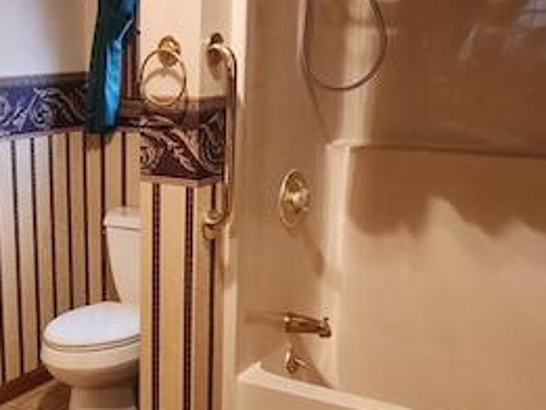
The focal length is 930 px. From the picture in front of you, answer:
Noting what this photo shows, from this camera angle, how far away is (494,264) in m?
2.75

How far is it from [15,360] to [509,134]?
1.89m

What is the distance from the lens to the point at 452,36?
2.79m

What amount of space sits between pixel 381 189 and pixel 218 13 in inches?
30.9

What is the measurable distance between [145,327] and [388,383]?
2.70ft

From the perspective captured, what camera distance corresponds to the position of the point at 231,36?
7.94 feet

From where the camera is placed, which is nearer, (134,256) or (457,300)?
(457,300)

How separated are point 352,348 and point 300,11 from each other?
104 centimetres

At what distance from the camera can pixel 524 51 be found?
2723 mm

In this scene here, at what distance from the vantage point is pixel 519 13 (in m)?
2.71

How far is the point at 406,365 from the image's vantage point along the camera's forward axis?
289cm

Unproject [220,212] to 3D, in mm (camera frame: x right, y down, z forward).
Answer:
(-138, 20, 2434)

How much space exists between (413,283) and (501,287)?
0.25 m

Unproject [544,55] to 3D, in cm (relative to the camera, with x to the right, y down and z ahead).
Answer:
(72, -40, 270)

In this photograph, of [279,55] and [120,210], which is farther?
[120,210]

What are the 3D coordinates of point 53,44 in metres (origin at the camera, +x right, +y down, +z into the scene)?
(-0.81, -0.59, 3.39)

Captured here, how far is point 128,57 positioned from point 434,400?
5.46 feet

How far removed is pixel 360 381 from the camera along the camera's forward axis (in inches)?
116

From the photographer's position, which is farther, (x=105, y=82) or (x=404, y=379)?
(x=105, y=82)

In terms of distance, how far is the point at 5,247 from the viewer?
10.7 feet

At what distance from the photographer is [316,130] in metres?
2.81
